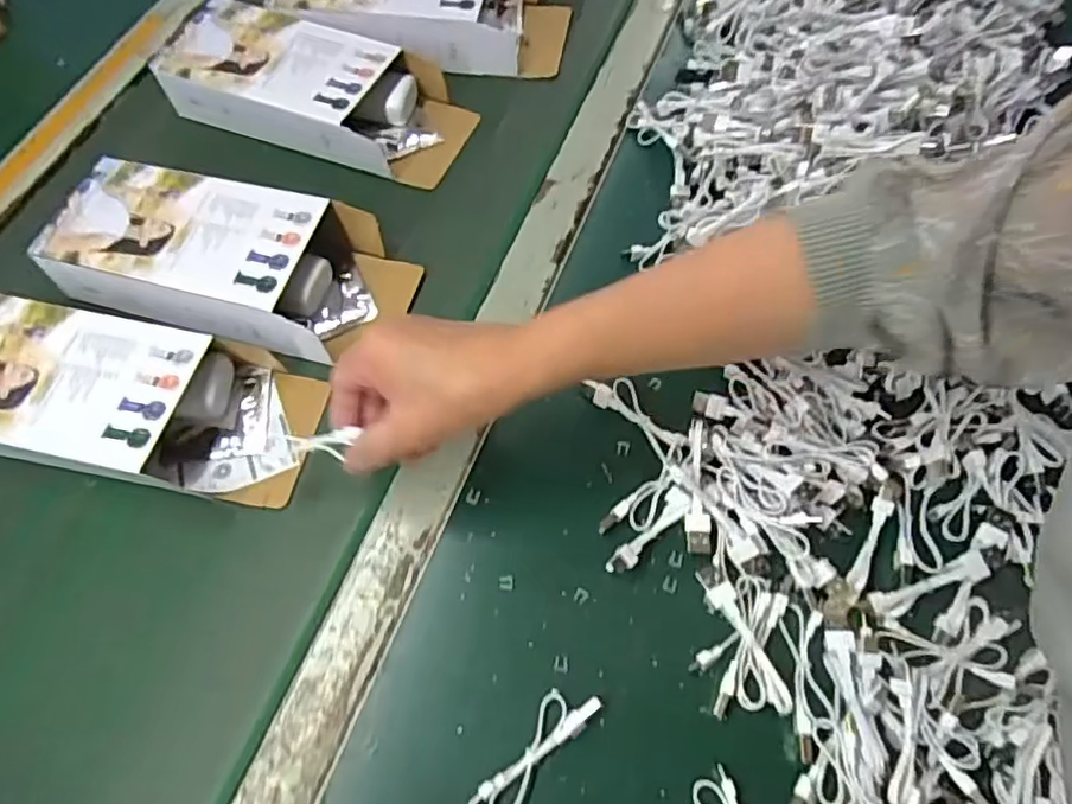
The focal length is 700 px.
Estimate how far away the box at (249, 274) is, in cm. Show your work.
Edge pixels: (57, 212), (408, 309)
Real span ≈ 26.0 cm
Span in the image = √((408 - 57)² + (309 - 212)²) = 364 px
Depth = focal length · real span / span in the image = 700 · 26.0 / 364 = 50.0 cm
